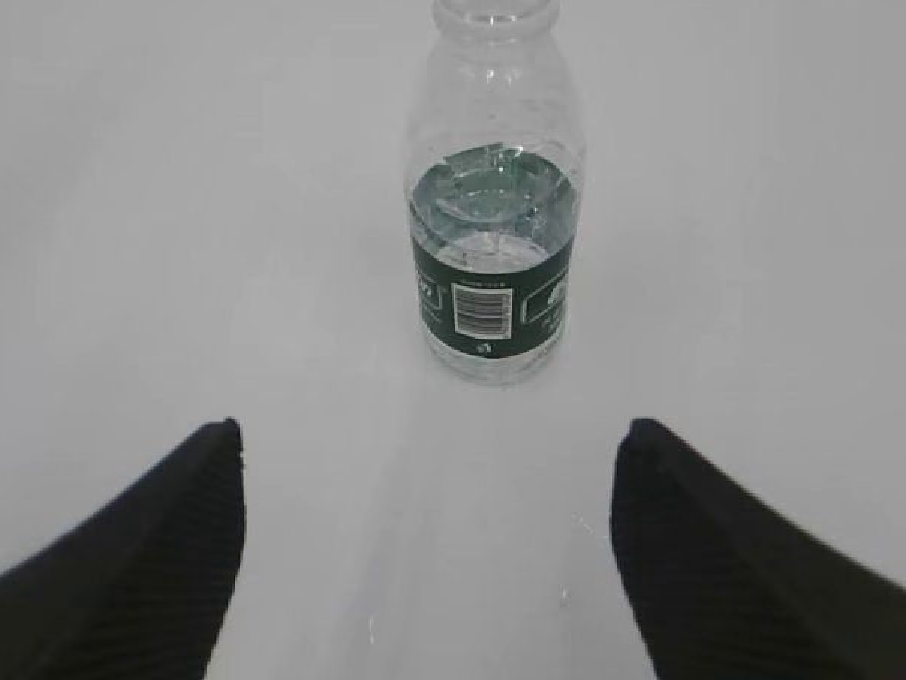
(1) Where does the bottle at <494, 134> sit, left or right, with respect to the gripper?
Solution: From what I can see, right.
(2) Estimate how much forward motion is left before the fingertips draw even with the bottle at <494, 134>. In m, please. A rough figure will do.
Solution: Something like 0.12 meters.
